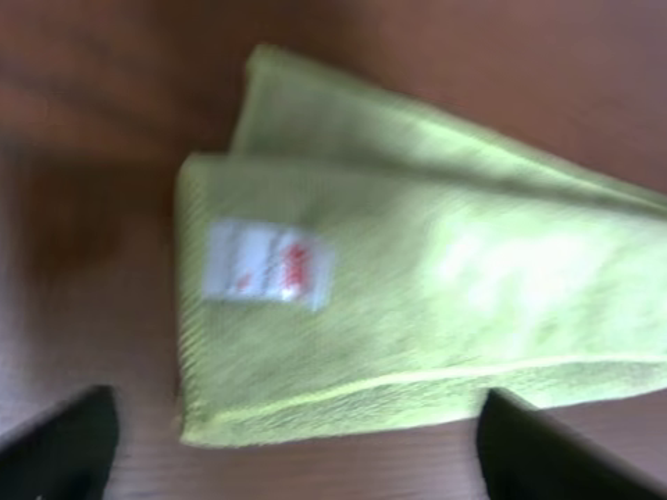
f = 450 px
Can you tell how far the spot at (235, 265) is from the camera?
138mm or so.
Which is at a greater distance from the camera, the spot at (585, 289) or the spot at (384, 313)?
That's the spot at (585, 289).
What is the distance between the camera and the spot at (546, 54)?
That's 228mm.
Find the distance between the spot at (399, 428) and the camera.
Maybe 199mm.
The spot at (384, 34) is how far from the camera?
It's about 175mm away.
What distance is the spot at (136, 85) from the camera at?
The camera is 129mm from the spot at (136, 85).
